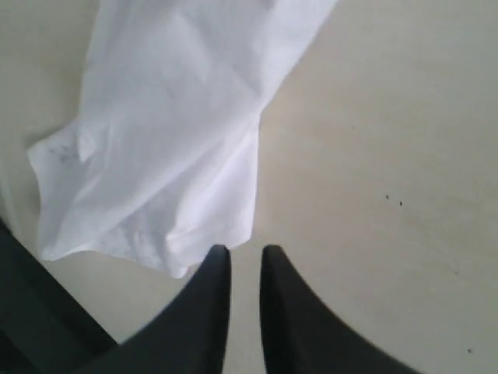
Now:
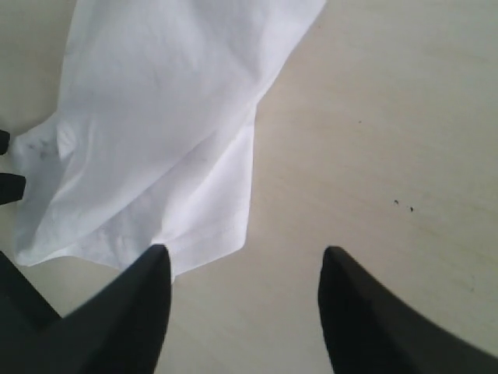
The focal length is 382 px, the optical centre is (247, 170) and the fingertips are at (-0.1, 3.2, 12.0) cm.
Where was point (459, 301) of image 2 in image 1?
[444, 283]
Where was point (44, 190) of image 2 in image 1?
[66, 191]
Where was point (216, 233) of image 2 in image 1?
[224, 228]
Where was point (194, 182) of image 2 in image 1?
[204, 183]
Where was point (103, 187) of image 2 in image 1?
[121, 188]
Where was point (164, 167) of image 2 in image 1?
[176, 170]
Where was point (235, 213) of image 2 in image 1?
[241, 210]
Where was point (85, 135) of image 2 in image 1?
[104, 142]
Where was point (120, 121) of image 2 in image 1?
[136, 129]
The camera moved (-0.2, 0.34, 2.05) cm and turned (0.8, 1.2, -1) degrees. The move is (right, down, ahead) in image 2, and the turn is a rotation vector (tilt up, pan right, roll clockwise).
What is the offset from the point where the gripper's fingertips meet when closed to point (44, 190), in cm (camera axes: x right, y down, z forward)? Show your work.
In image 1: (66, 191)
Lens distortion: small, but the point shifts too little to triangulate reliably
Depth by eye ≈ 32.7 cm
Right of the camera ≈ -17.2 cm
Down from the camera ≈ 1.7 cm
From the fingertips = (right, down, depth) - fingertips = (-17.2, 1.7, 32.7) - (-0.1, 3.2, 12.0) = (-17.1, -1.5, 20.7) cm
If I closed now, would that point be between the fingertips? no
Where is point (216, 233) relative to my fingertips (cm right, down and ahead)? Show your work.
In image 1: (224, 228)
Lens distortion: small
Without the rotation = (224, 228) rotated by (-0.8, -1.2, 1) degrees = (215, 233)
Disparity in x = 215 - 216 = -1 px, too small to triangulate
Depth by eye ≈ 22.2 cm
Right of the camera = (x - centre x) × depth / focal length = (216 - 247) × 22.2 / 382 = -1.8 cm
Down from the camera = (y - centre y) × depth / focal length = (233 - 170) × 22.2 / 382 = 3.7 cm
From the fingertips = (right, down, depth) - fingertips = (-1.8, 3.7, 22.2) - (-0.1, 3.2, 12.0) = (-1.7, 0.5, 10.2) cm
If I closed now, would that point be between the fingertips? no
